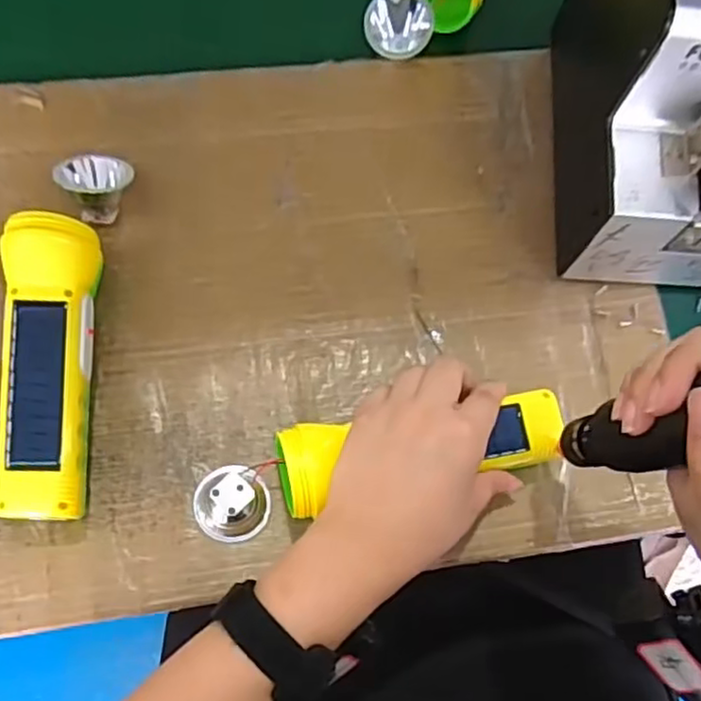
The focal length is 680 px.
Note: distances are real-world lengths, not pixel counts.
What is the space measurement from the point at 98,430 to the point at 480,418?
221 millimetres

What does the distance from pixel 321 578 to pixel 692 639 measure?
7.41 inches

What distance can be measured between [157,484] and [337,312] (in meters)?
0.153

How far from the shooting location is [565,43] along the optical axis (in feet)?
1.630

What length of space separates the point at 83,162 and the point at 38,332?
0.369 feet

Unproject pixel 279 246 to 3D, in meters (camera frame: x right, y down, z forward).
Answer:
(-0.045, -0.061, 0.452)

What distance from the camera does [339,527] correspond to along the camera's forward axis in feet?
1.062

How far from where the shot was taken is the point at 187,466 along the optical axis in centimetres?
39.6

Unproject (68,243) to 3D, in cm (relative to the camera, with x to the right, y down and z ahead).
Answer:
(-15.3, -5.3, 39.0)

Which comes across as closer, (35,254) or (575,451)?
(575,451)

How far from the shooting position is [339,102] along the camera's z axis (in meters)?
0.484

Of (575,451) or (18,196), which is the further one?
(18,196)

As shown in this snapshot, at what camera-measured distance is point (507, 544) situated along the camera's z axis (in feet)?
1.295

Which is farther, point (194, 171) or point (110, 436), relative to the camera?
point (194, 171)

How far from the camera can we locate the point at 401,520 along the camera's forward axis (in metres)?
0.324

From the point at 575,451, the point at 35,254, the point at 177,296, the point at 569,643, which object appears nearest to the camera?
the point at 575,451

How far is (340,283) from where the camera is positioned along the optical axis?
0.446m

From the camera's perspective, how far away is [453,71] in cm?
49.9

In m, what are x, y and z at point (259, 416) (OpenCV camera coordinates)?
(-0.055, 0.042, 0.411)

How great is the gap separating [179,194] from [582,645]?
426 millimetres

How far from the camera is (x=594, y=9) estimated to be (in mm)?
466

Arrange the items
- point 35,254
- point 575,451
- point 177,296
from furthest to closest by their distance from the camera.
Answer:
1. point 177,296
2. point 35,254
3. point 575,451

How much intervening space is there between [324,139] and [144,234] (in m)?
0.132
